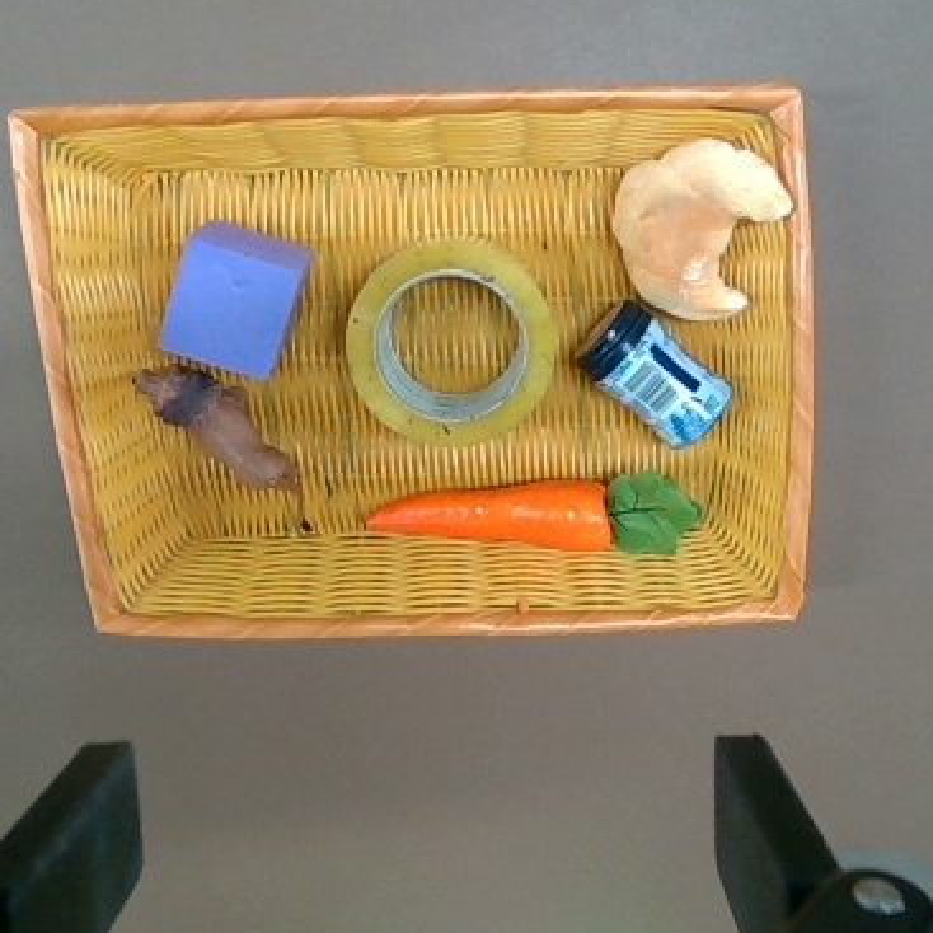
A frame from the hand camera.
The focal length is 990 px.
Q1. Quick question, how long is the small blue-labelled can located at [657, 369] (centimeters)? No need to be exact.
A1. 8 centimeters

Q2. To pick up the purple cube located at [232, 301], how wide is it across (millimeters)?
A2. 62 millimeters

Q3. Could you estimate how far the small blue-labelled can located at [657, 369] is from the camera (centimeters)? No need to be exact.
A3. 53 centimeters

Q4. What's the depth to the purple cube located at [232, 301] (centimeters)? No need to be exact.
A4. 50 centimeters

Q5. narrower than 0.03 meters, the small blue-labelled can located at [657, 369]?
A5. No

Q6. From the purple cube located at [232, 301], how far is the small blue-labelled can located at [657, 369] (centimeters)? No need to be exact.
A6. 22 centimeters

